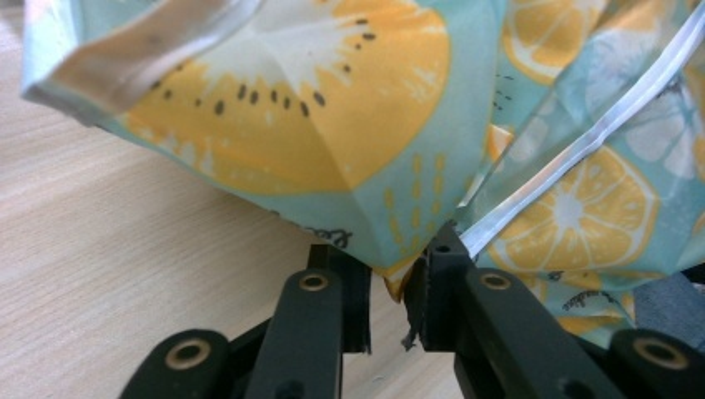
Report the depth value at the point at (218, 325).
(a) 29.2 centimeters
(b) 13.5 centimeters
(b) 13.5 centimeters

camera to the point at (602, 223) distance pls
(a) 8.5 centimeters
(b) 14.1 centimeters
(b) 14.1 centimeters

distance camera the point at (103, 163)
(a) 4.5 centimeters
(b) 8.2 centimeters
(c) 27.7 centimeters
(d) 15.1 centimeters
(d) 15.1 centimeters

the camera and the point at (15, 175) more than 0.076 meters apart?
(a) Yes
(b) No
(a) Yes

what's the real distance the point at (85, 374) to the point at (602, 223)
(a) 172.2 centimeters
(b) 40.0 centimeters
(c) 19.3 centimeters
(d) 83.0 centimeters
(c) 19.3 centimeters

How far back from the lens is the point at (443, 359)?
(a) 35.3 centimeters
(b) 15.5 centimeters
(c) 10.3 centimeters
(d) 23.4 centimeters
(b) 15.5 centimeters

